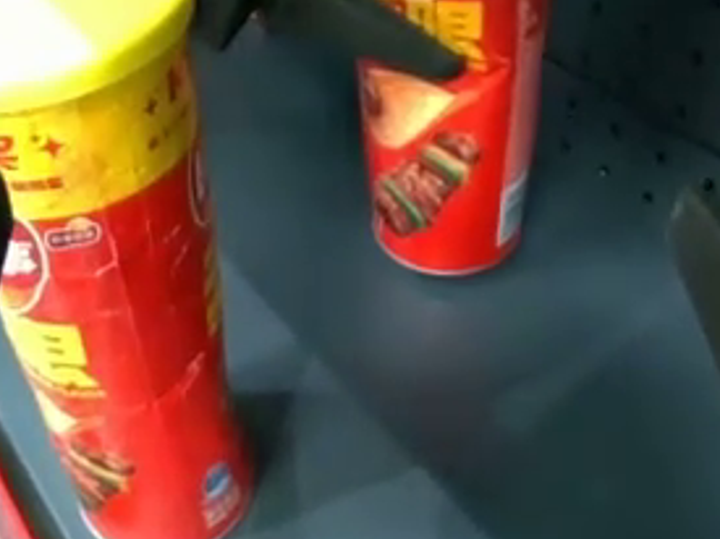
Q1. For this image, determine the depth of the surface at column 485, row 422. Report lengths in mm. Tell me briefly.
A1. Somewhere near 358 millimetres.

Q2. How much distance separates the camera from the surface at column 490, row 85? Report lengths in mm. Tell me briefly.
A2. Its depth is about 313 millimetres.

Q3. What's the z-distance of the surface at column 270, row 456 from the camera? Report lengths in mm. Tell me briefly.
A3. It's 343 millimetres away.

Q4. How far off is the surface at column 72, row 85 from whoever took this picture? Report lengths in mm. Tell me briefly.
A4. Maybe 155 millimetres.

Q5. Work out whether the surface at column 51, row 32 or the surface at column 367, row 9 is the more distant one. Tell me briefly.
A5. I'd go with the surface at column 367, row 9.

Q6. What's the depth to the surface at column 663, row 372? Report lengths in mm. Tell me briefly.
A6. Around 378 millimetres.

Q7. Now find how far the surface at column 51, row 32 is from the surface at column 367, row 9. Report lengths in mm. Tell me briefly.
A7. It comes to 147 millimetres.

